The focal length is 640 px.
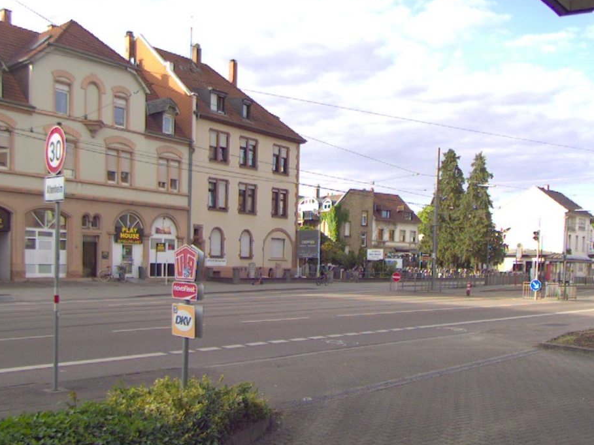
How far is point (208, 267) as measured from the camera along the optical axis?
4572 centimetres

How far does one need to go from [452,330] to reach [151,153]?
29521 millimetres

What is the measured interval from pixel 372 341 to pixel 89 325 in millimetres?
6726

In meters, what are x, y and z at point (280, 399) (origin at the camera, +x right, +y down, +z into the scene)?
(-0.22, 2.17, 8.04)

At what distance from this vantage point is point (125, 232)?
40.5m

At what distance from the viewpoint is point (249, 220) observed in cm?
4979

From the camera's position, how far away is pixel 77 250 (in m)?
37.7

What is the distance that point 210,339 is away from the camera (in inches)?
548

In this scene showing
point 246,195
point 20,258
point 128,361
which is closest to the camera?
point 128,361

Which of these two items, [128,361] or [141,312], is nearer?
[128,361]

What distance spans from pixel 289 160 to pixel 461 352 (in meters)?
42.1

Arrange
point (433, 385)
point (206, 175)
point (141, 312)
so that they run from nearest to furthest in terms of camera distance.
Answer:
point (433, 385)
point (141, 312)
point (206, 175)

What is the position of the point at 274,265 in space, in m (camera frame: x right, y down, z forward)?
(-1.72, 3.23, 48.97)

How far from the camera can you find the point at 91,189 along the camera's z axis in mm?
38733

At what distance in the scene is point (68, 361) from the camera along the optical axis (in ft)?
34.6

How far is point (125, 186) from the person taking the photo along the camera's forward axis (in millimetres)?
40606

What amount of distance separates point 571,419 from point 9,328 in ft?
39.2

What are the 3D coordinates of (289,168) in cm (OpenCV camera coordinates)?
(-69, -417, 5375)

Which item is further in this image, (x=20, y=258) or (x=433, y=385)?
(x=20, y=258)

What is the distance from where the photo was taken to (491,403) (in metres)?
7.85

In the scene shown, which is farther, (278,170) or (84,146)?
(278,170)

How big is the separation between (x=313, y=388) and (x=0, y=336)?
7533 mm

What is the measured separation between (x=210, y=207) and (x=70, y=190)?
11.5 meters
